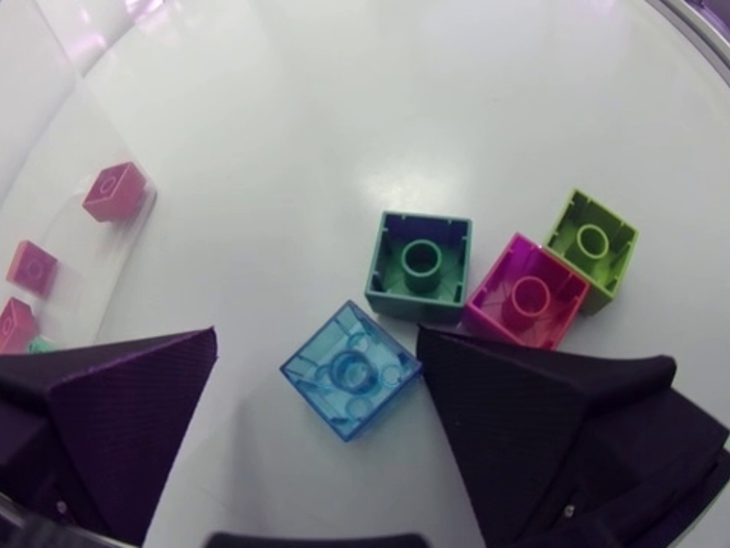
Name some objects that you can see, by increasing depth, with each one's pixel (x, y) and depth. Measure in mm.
- teal toy block: [598, 244], 91 mm
- translucent blue toy block: [349, 370], 95 mm
- magenta toy block: [530, 297], 95 mm
- teal toy block: [418, 267], 116 mm
- pink toy block: [31, 268], 119 mm
- pink toy block: [116, 194], 170 mm

